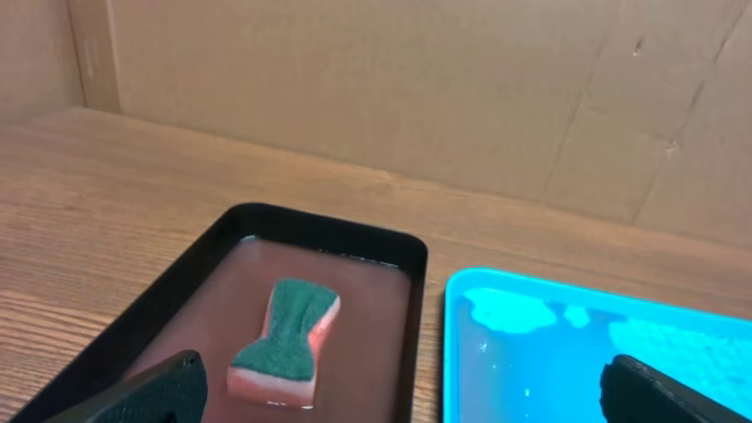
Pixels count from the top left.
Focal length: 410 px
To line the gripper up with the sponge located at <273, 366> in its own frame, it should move 8 centimeters left and 12 centimeters down.
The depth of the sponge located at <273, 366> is 25 centimeters.
